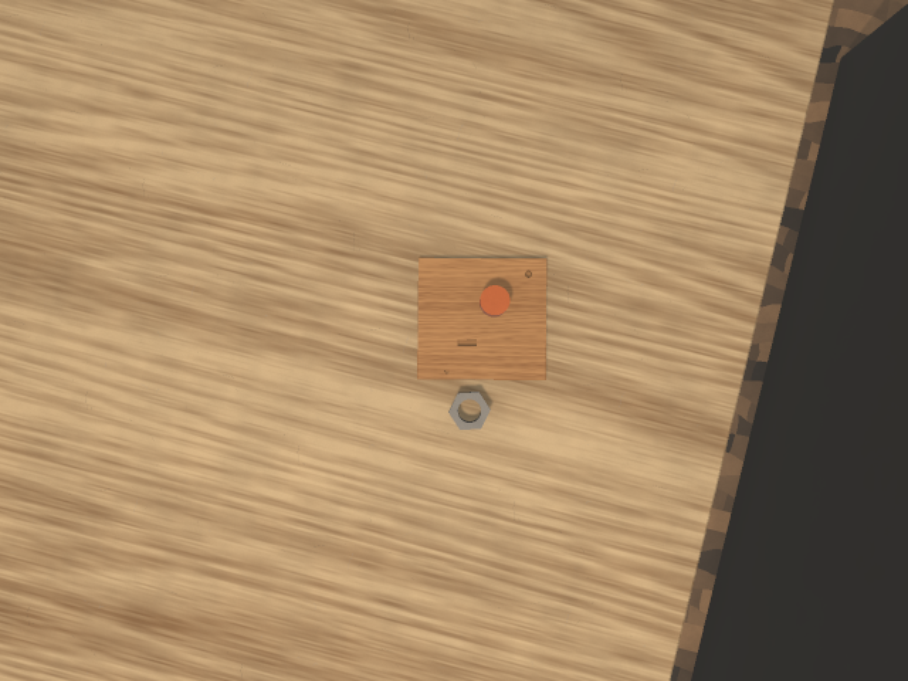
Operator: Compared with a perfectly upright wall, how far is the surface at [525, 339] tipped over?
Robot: 90°
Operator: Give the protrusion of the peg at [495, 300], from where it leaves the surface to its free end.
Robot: 1 inch
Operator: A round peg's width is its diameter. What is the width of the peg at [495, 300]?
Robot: 1 inch
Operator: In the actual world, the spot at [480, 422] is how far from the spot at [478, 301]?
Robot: 4 inches
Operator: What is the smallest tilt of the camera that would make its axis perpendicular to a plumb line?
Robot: 88°
